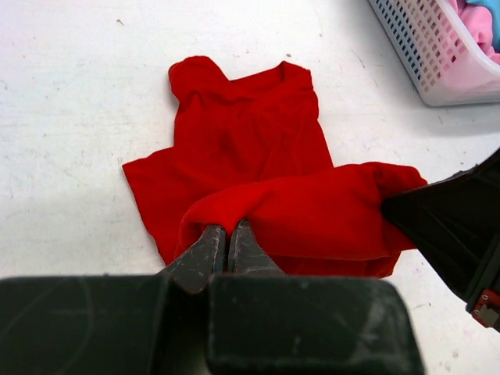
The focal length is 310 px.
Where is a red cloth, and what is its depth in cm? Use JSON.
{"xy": [250, 133], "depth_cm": 31.6}
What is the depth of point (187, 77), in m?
0.327
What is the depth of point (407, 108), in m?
0.413
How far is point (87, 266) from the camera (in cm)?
24.4
